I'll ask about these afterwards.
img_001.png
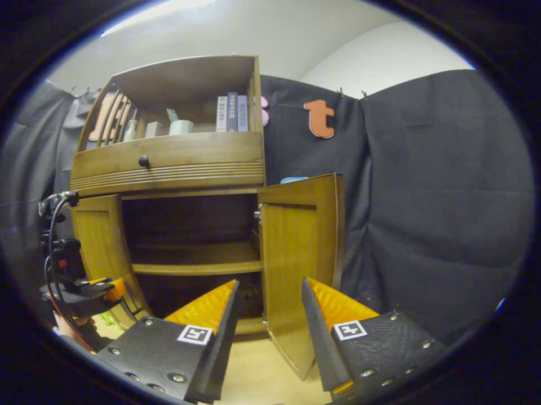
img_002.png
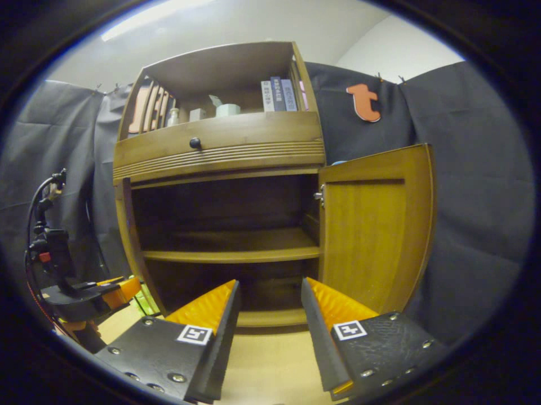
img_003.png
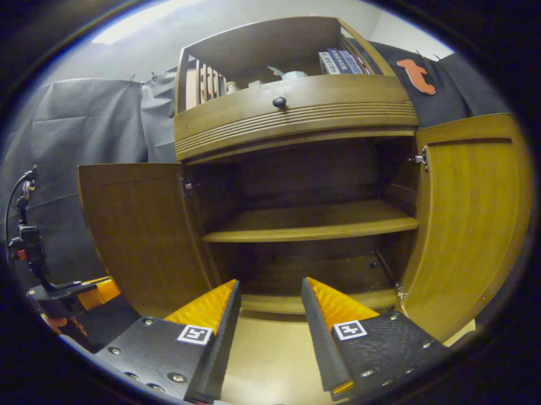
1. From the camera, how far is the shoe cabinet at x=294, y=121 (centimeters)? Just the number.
32
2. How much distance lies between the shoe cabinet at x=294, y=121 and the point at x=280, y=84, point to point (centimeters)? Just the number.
11
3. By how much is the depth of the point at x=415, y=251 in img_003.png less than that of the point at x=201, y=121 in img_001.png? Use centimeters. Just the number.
45
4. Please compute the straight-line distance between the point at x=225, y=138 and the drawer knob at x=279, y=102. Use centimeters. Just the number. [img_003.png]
15
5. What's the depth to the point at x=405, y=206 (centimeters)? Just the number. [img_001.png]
72
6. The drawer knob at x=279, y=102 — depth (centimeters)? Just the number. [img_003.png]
31
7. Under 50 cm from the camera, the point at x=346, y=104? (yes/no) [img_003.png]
Yes
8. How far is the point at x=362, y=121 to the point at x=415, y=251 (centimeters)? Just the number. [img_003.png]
34
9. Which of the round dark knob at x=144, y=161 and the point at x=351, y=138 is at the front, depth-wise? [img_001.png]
round dark knob at x=144, y=161
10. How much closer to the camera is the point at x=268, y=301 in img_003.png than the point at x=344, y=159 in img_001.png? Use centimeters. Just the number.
47
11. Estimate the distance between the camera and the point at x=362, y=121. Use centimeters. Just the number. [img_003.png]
28
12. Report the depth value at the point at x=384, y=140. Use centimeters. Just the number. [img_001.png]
85
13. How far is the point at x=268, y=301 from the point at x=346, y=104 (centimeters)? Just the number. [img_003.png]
65
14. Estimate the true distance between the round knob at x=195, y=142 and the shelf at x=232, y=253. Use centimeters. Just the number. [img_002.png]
33
